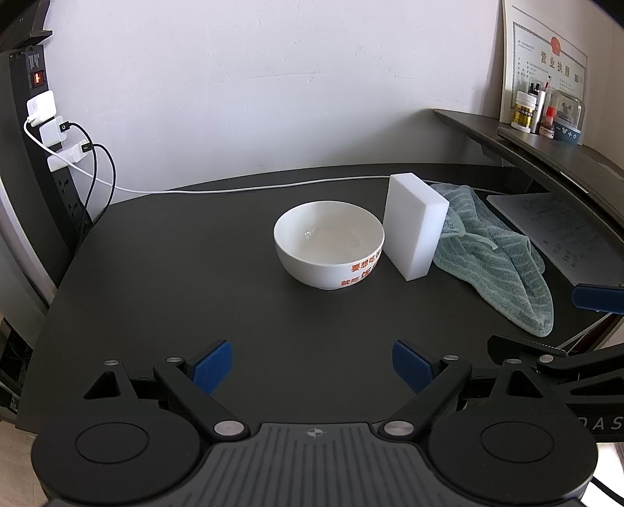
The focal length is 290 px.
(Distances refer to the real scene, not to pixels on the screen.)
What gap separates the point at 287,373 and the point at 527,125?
616 millimetres

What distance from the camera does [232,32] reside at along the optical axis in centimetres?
35.6

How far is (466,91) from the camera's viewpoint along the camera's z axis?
46.2 centimetres

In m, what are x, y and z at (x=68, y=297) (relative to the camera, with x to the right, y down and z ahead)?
(-0.347, 0.039, 0.313)

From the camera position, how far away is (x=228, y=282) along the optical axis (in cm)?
33.8

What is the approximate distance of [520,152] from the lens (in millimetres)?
322

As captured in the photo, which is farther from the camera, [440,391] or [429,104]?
[429,104]

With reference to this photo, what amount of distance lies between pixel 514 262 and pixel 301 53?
1.521ft

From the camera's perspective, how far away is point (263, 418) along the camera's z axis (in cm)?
21.6

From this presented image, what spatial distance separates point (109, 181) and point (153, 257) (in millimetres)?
280

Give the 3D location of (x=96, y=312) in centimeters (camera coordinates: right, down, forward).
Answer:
(-27.1, 5.3, 29.7)

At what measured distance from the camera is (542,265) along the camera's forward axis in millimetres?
337

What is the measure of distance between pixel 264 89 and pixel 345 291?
1.243 feet

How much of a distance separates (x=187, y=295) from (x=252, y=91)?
0.365 meters

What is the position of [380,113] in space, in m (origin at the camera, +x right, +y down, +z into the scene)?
(0.135, -0.302, 0.498)

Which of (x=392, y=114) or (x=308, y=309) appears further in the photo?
(x=392, y=114)

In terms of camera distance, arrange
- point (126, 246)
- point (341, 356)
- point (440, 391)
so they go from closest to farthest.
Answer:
point (440, 391)
point (341, 356)
point (126, 246)

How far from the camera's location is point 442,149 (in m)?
0.560

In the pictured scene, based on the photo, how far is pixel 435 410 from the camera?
0.207 feet

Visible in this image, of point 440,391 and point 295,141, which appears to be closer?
point 440,391

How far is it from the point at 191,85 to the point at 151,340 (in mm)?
421

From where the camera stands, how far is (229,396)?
23.0 centimetres

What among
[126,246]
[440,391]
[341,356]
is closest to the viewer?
[440,391]
